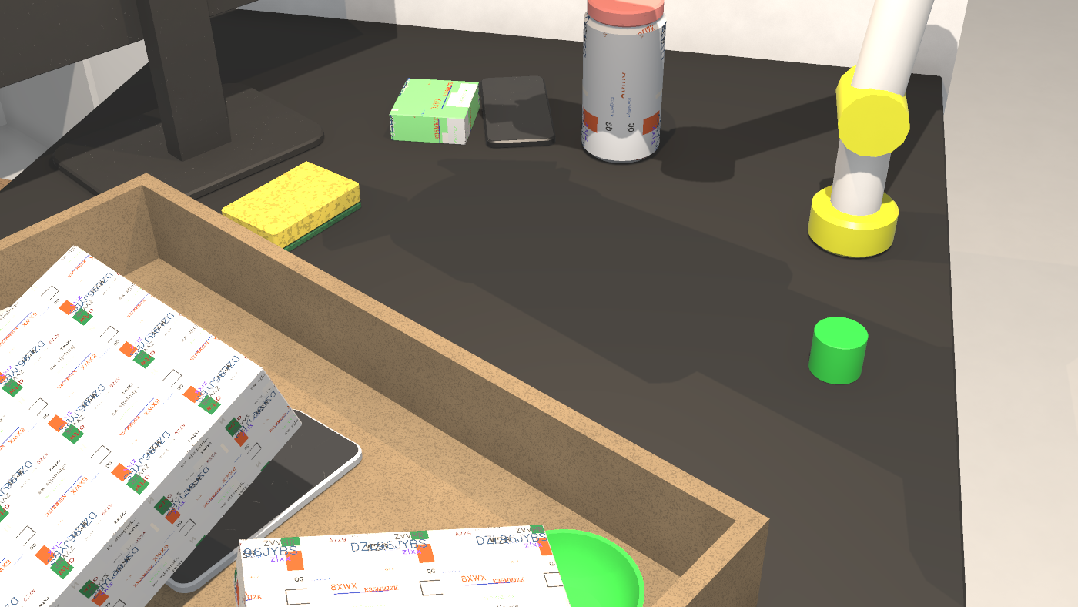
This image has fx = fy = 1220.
How wide is the box at (435, 111) from the gripper's point of view in mm?
=> I'd say 83 mm.
Please tell me the depth of the sponge at (296, 205) as seen from the camera. Give it in mm.
=> Looks like 1057 mm.
